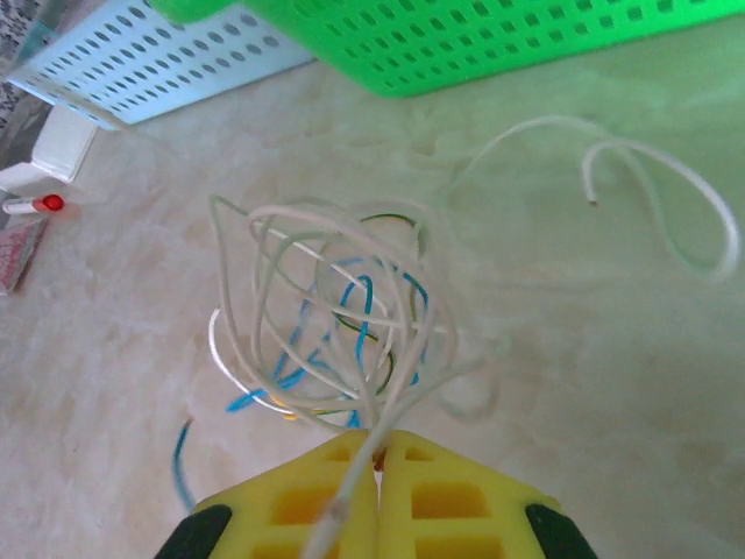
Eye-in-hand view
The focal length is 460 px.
For a grab at the centre of this view, which way would the grab be too far relative to the light blue basket at (128, 66), right or left?
Answer: right
Left or right: which direction should I push the light blue basket at (128, 66) to widen its gap from the photo's centre line?
Answer: left
